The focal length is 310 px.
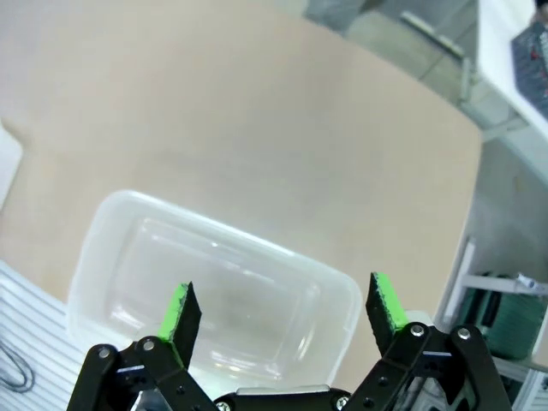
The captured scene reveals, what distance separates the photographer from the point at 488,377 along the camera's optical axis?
0.222 feet

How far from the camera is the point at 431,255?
490mm

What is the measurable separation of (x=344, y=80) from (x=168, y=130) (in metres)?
0.299

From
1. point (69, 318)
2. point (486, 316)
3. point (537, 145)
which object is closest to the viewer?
point (69, 318)

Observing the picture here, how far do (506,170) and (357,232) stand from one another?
181.2 centimetres

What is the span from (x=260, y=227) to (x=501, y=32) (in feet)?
2.780

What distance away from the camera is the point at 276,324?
1.422ft

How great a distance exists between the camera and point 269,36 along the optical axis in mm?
470

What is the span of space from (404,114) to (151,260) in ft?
1.576

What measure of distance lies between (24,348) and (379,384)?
0.741 m

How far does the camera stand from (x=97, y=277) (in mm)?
393

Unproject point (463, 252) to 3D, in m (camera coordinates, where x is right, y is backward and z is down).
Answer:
(1.030, -1.471, 0.219)

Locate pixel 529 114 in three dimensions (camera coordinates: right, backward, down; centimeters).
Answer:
(63.9, -56.2, -24.5)

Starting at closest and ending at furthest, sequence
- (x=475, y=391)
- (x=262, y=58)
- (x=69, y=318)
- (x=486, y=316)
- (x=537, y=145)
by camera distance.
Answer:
(x=475, y=391) → (x=69, y=318) → (x=262, y=58) → (x=486, y=316) → (x=537, y=145)

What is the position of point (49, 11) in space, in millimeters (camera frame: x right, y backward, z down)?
(-445, -400, -396)

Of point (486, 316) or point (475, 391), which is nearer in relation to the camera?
point (475, 391)

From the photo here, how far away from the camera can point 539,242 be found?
1.641 m

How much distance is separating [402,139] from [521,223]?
181.0 cm

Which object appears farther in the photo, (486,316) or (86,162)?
(486,316)

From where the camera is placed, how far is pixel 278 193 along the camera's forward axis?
1.477ft

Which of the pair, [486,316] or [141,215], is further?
[486,316]

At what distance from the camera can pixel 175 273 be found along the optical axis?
0.414m

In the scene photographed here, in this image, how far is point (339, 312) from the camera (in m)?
0.452
